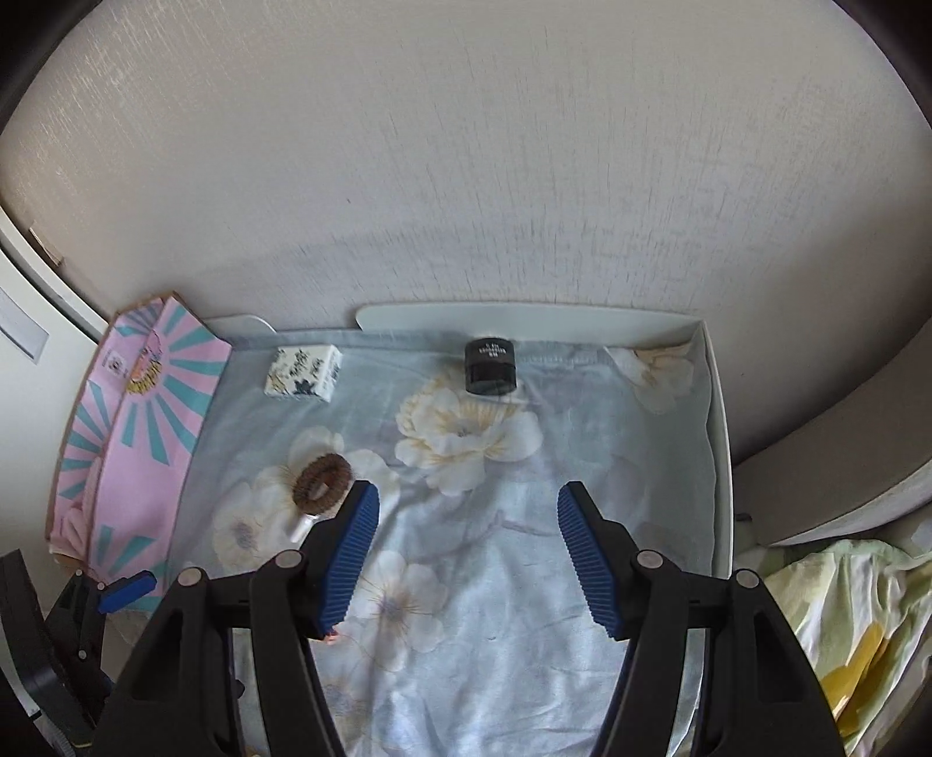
Drag the patterned small box located at x=303, y=373 horizontally toward the nearest side edge of the frame. Which of its sides is at the back, left or right?
(A) left
(B) right
B
Suppose a robot must pull the patterned small box located at x=303, y=373, not push it, so it ends up further off-centre in the image. Which side of the patterned small box located at x=303, y=373 should the gripper hold, right or left?
(A) left
(B) right
A
